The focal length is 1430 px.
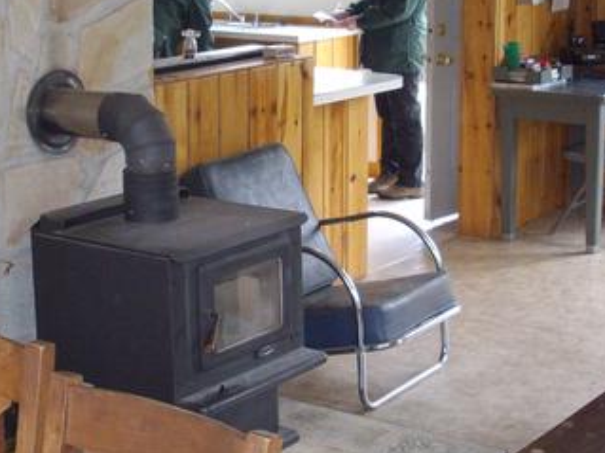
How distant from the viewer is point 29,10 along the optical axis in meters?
3.88

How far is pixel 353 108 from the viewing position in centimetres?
560

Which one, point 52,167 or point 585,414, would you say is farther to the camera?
point 52,167

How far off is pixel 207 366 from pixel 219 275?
24cm

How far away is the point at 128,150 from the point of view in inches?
147

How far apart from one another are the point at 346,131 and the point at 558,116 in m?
1.14

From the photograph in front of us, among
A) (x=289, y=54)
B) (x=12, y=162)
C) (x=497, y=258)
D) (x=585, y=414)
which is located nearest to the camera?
(x=585, y=414)

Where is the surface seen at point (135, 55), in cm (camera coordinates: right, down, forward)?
(-50, -51, 426)

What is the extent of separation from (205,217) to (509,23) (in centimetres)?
295

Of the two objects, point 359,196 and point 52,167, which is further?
point 359,196

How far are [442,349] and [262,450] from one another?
3.01 metres

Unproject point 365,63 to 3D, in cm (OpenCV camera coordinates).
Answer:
(32, -83, 726)

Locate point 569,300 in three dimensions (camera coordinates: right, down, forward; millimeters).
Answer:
(1036, 286, 5594)

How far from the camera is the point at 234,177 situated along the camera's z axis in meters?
4.55

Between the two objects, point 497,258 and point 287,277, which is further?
point 497,258

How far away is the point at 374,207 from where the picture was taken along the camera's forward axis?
7095 mm

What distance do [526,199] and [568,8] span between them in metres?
0.96

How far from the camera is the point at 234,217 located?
384 cm

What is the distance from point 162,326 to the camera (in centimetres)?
352

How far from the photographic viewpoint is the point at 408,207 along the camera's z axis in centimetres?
708

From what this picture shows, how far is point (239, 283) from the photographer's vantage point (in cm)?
380

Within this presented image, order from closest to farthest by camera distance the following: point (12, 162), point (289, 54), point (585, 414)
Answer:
point (585, 414) → point (12, 162) → point (289, 54)

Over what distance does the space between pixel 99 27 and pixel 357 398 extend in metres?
1.44
